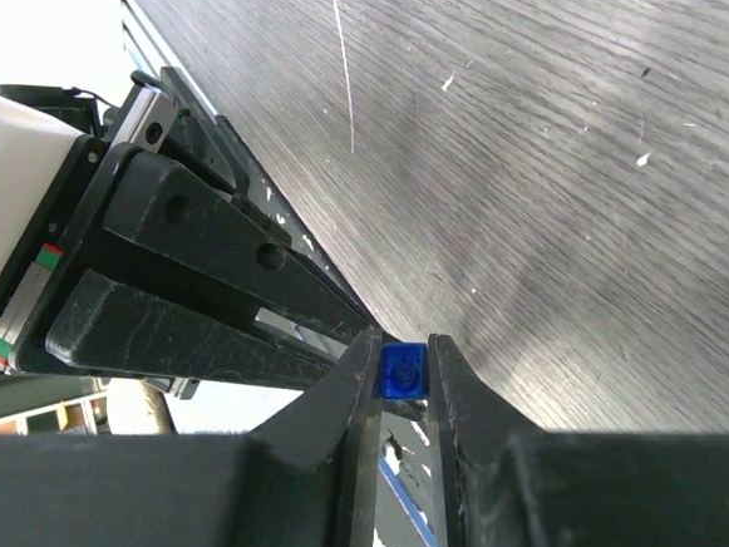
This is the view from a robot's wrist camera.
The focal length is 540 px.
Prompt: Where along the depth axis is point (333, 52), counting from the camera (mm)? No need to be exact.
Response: 245 mm

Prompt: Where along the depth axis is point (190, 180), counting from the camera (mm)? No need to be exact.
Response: 141 mm

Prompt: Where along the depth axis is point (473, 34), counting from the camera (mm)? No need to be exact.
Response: 167 mm

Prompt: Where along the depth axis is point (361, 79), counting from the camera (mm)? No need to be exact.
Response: 228 mm

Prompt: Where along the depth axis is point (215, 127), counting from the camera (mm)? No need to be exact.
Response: 412 mm

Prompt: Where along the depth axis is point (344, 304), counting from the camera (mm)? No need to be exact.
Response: 177 mm

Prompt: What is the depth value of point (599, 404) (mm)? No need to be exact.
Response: 150 mm

